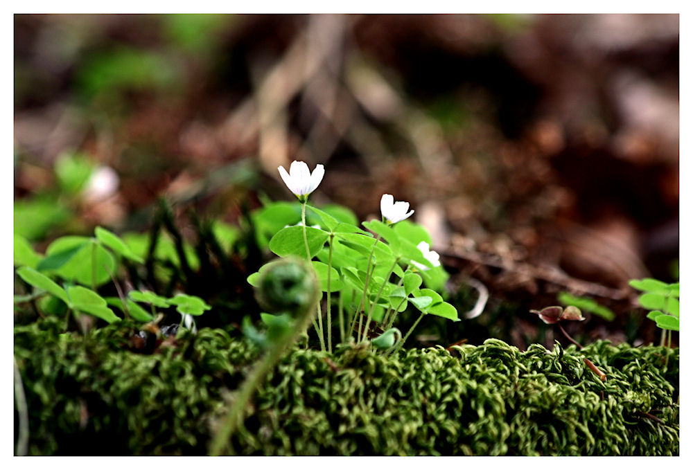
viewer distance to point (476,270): 12.7 in
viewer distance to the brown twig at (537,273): 12.5 in
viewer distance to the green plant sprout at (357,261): 9.1 in
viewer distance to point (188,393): 7.8 in
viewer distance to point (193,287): 11.2 in
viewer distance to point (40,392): 7.7 in
